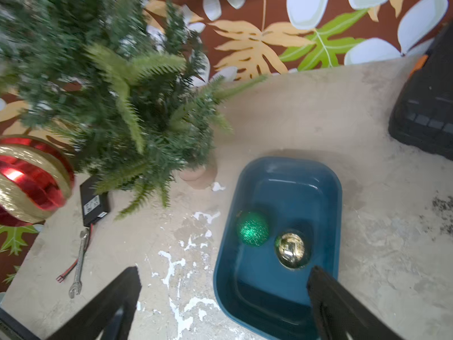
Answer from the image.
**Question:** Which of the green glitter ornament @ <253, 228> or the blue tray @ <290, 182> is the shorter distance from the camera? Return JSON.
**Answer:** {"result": "green glitter ornament"}

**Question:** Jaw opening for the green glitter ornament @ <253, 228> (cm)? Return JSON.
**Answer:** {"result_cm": 5.4}

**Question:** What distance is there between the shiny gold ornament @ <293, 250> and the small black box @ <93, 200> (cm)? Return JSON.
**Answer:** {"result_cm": 52.4}

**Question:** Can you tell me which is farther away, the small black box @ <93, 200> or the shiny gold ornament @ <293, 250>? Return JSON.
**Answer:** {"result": "small black box"}

